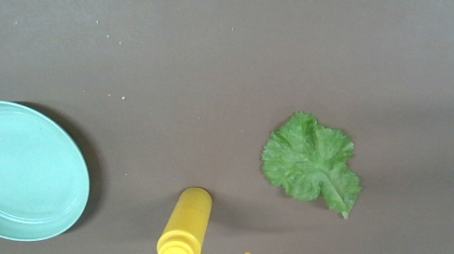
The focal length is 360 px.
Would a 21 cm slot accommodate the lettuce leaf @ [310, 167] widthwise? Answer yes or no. Yes.
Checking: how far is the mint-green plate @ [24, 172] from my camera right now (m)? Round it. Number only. 0.50
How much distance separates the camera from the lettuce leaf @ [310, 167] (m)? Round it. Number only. 0.50
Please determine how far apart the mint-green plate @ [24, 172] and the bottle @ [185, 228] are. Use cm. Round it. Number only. 28
